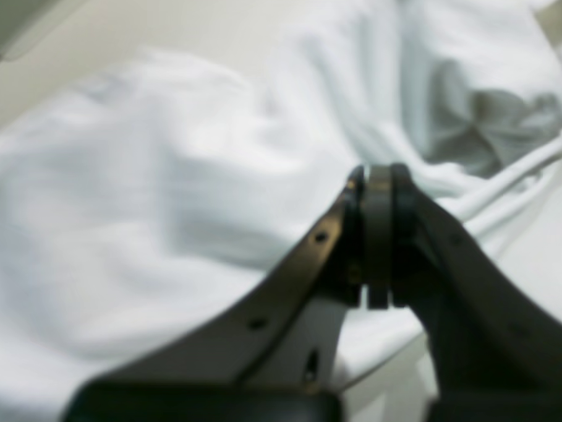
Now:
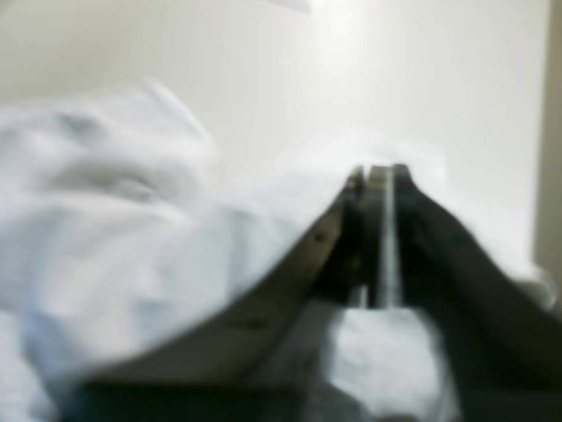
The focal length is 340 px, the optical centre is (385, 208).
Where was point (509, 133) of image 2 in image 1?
out of view
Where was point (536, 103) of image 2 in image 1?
out of view
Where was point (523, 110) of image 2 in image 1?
out of view
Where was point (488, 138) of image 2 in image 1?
out of view
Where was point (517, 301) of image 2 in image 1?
on the gripper
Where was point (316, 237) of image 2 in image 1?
on the gripper
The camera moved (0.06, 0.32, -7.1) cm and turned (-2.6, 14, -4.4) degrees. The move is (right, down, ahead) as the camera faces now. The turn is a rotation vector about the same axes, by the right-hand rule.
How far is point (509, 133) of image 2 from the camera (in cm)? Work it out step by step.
In image 1: out of view, so can't triangulate
Depth by eye ≈ 34.6 cm
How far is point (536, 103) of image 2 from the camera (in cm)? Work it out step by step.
In image 1: out of view, so can't triangulate
Depth by eye ≈ 37.2 cm
